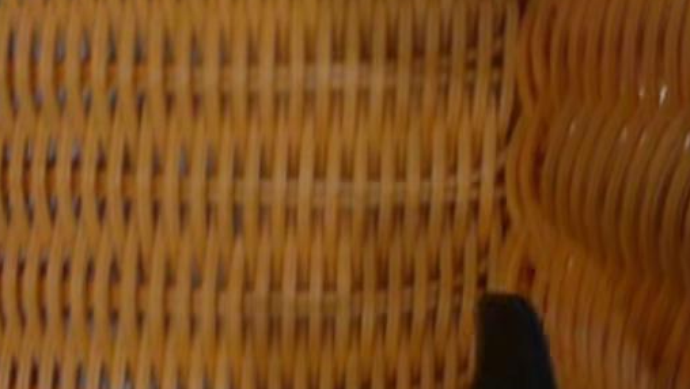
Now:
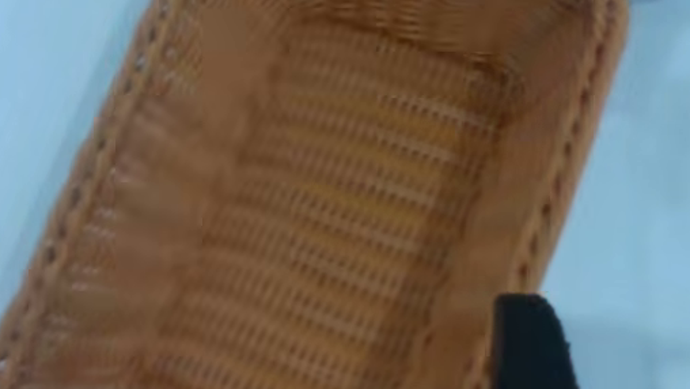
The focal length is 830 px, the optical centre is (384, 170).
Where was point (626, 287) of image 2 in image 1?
out of view
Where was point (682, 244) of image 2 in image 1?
out of view
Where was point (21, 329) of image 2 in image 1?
out of view
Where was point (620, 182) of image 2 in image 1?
out of view
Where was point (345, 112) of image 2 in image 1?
out of view
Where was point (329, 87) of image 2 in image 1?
out of view
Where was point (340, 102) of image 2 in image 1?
out of view
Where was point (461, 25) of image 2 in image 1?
out of view
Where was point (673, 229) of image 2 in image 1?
out of view
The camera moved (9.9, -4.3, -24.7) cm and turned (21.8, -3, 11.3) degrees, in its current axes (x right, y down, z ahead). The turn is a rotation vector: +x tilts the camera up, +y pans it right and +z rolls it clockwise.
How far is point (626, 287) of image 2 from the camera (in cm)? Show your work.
Same point in image 1: out of view, so can't triangulate
Estimated depth ≈ 41.8 cm
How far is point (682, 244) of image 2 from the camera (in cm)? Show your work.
Same point in image 1: out of view, so can't triangulate
Estimated depth ≈ 42.0 cm
